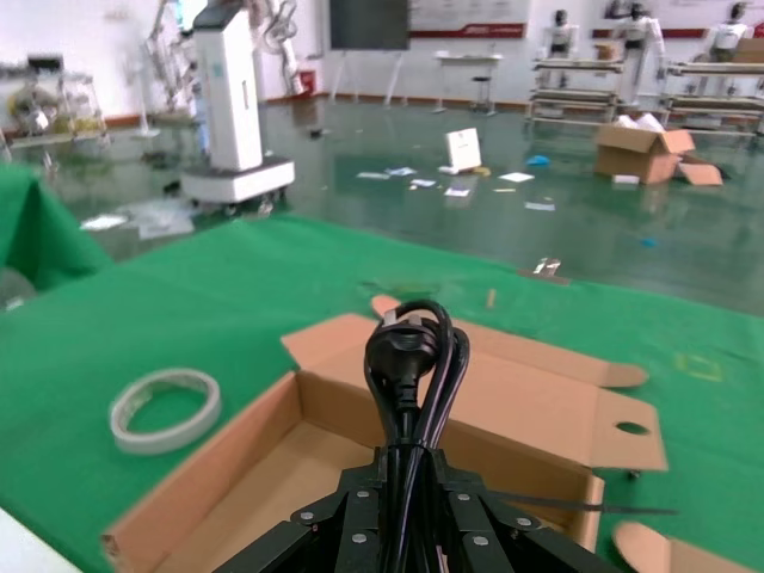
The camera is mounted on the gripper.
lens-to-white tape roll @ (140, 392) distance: 431 millimetres
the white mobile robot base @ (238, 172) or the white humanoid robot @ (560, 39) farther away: the white humanoid robot
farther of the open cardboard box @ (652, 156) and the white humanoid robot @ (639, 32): the white humanoid robot
